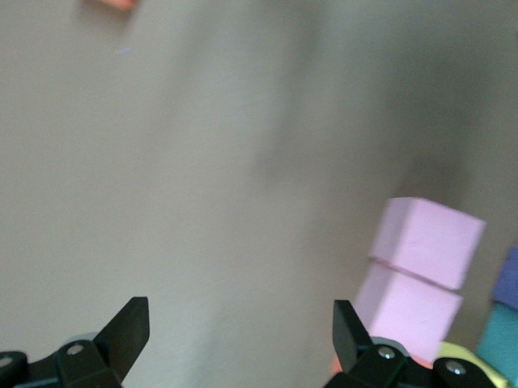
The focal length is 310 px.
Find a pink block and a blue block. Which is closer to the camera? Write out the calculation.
Pink block: pixel (426, 238), depth: about 25.6 cm
Blue block: pixel (497, 349), depth: about 30.3 cm
Comparison: 25.6 < 30.3
Closer: pink block
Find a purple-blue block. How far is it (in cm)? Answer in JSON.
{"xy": [506, 288], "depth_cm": 30.3}
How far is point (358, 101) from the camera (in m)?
0.323
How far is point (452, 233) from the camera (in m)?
0.255
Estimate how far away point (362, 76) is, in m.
0.322
